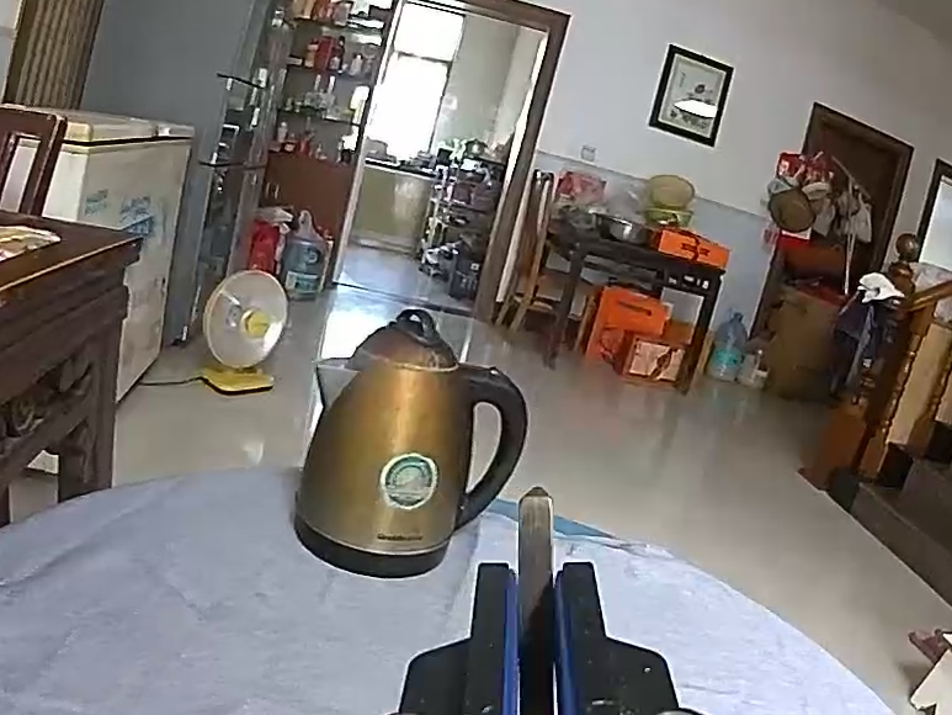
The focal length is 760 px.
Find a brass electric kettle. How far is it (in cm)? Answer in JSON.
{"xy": [383, 492], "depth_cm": 65.4}
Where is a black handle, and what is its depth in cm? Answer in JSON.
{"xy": [493, 386], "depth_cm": 72.6}
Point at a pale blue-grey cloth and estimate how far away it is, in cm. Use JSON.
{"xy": [129, 631], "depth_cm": 49.5}
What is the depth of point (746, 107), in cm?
472.3
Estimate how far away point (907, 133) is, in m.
4.932
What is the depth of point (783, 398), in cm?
488.4
